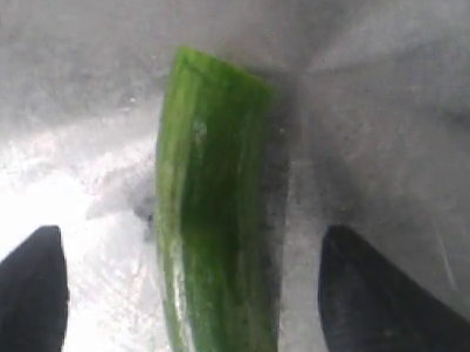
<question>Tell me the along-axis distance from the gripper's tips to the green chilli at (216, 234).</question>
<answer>0.2 in</answer>
